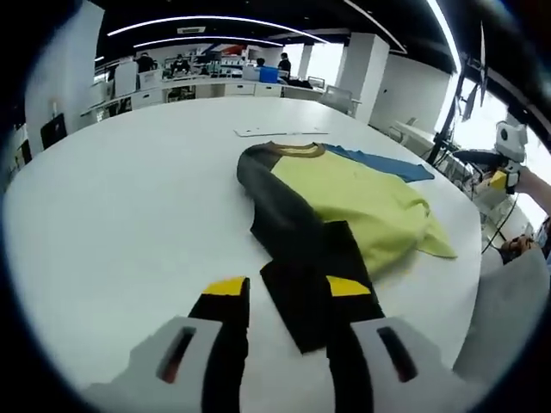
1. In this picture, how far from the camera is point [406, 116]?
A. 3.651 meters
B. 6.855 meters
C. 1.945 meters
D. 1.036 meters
A
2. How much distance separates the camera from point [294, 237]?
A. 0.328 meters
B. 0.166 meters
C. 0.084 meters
B
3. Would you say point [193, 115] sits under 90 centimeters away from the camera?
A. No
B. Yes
B
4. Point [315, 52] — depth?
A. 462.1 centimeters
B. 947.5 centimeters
A
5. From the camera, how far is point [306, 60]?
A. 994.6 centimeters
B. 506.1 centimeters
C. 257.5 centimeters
B
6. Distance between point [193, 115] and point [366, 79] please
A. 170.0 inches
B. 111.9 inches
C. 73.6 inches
A
